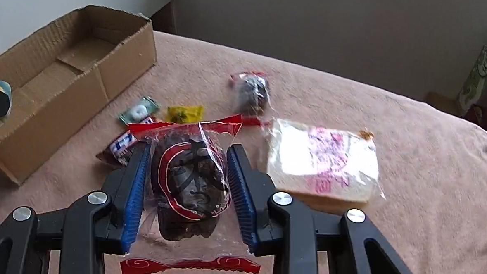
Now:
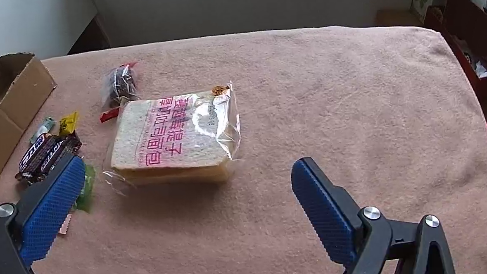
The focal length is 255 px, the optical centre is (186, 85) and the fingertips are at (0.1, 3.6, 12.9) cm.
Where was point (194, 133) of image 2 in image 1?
[357, 171]
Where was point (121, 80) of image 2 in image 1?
[262, 90]
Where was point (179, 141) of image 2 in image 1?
[346, 176]
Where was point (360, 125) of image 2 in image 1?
[437, 192]
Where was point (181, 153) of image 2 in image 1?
[348, 187]
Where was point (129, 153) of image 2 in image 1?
[295, 175]
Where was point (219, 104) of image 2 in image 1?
[370, 149]
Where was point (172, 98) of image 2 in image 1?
[325, 130]
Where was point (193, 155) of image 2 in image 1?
[355, 190]
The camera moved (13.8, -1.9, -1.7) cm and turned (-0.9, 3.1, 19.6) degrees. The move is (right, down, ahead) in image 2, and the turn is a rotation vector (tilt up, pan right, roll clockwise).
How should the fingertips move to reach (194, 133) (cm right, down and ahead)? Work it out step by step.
Same point in image 1: (357, 171)
Lens distortion: too large to triangulate
Estimated depth ≈ 19.3 cm
Right of the camera = (x - centre x) · depth / focal length = (194 - 186) · 19.3 / 255 = 0.6 cm
Down from the camera = (y - centre y) · depth / focal length = (133 - 85) · 19.3 / 255 = 3.6 cm
From the fingertips = (right, down, depth) - fingertips = (0.6, 3.6, 19.3) - (0.1, 3.6, 12.9) = (0.5, 0.0, 6.4) cm
If I closed now, would that point be between the fingertips? no
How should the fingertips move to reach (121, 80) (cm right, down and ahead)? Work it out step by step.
Same point in image 1: (262, 90)
Lens distortion: small
Without the rotation = (262, 90) rotated by (0.9, -3.1, -19.6) degrees = (244, 63)
Parallax in x = 244 - 121 = 123 px
Pixels from centre = 244 - 186 = 58 px
Depth = (focal length · move right - pixels from centre · move ahead) / parallax = (255 · 13.8 - 58 · (-1.7)) / 123 = (3519 - (-98.6)) / 123 = 3617.6 / 123 = 29.4 cm
Right of the camera ≈ -7.7 cm
Down from the camera ≈ -0.6 cm
From the fingertips = (right, down, depth) - fingertips = (-7.7, -0.6, 29.4) - (0.1, 3.6, 12.9) = (-7.8, -4.2, 16.5) cm
If I closed now, would that point be between the fingertips? no
